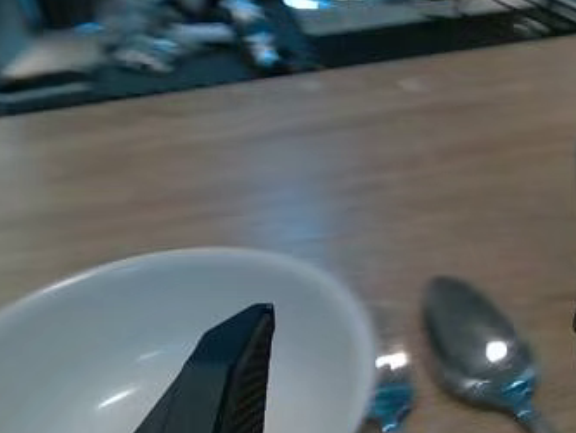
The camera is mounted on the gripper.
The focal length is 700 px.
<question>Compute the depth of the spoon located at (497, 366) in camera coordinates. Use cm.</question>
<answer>It's about 26.5 cm away.</answer>
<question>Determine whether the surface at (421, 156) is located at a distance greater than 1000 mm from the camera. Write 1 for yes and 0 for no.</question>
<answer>0</answer>
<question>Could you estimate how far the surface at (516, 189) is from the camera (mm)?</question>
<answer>Looks like 408 mm.</answer>
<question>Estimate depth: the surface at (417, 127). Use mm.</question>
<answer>I'd estimate 526 mm.</answer>
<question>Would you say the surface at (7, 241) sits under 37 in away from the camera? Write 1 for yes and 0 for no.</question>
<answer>1</answer>
